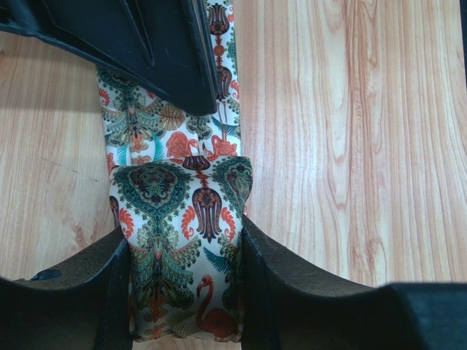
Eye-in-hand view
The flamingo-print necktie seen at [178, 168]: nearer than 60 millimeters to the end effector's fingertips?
yes
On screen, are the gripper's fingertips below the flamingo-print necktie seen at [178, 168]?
yes
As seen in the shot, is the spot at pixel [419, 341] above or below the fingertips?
below
